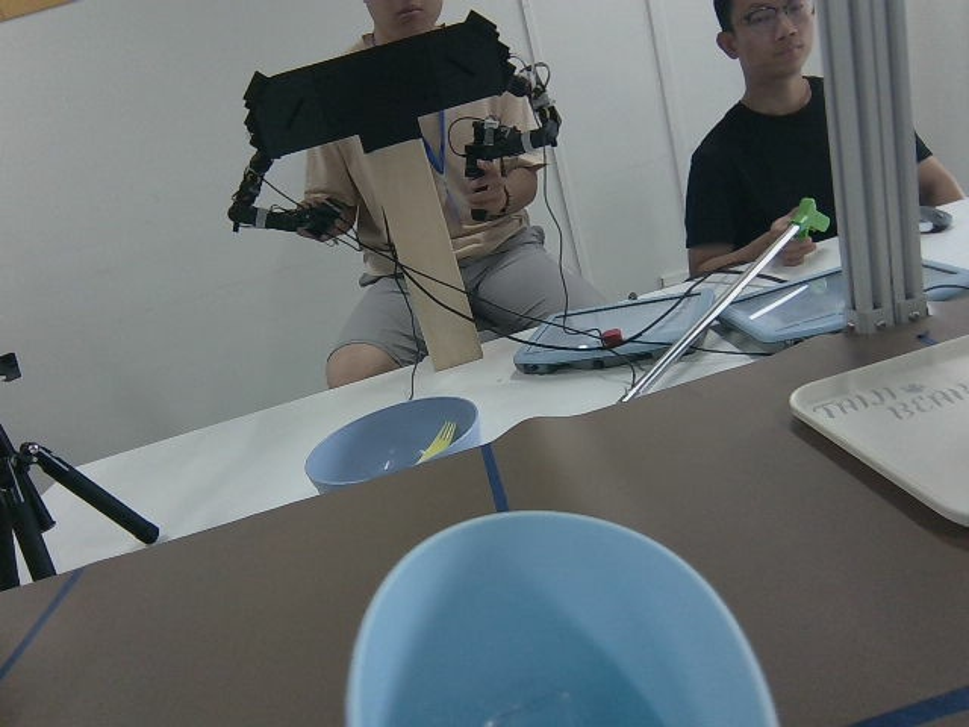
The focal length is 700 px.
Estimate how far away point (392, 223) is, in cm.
118.8
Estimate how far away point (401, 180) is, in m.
1.17
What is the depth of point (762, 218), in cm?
150.6
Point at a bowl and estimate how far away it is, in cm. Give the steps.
Pixel: (382, 443)
Endpoints: (305, 466), (477, 412)
Size in pixels = sqrt((477 - 305)^2 + (466 - 412)^2) = 180 px
Real size ≈ 19.5 cm
Distance = focal length * real size / size in pixels = 700 * 19.5 / 180 = 75.8 cm
